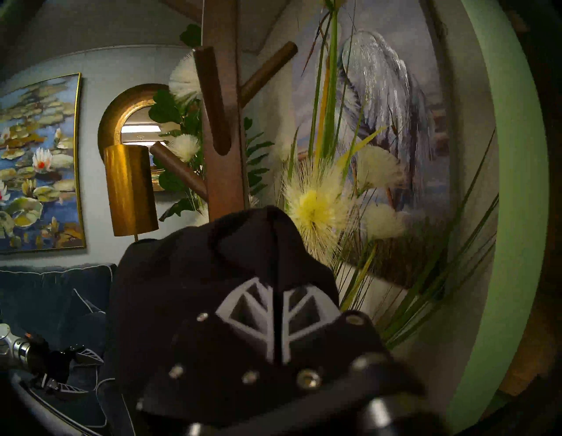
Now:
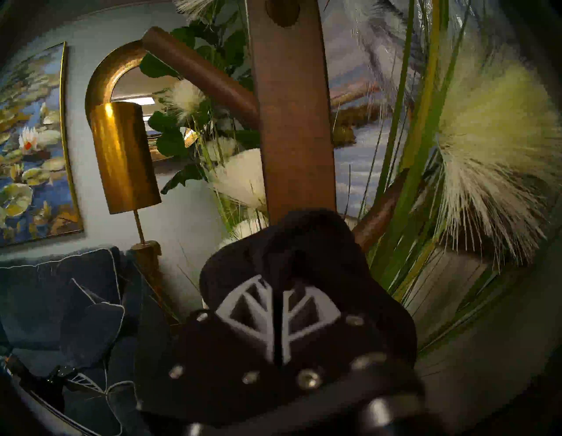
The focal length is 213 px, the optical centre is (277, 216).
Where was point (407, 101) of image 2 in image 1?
[353, 162]
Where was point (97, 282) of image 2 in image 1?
[95, 294]
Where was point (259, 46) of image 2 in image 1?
[209, 165]
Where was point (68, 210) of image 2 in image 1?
[74, 227]
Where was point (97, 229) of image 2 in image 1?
[99, 247]
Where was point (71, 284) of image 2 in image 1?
[73, 293]
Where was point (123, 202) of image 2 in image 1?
[126, 227]
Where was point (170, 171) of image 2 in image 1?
[168, 201]
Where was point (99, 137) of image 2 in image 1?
[110, 170]
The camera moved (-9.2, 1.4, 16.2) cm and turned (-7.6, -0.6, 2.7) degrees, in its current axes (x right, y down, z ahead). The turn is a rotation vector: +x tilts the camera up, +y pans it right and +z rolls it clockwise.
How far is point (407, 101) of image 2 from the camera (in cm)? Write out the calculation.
Match in image 1: (353, 162)
Lens distortion: too large to triangulate
Depth by eye ≈ 50.1 cm
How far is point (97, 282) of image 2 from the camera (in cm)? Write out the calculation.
Match in image 1: (95, 294)
Lens distortion: too large to triangulate
Depth by eye ≈ 91.6 cm
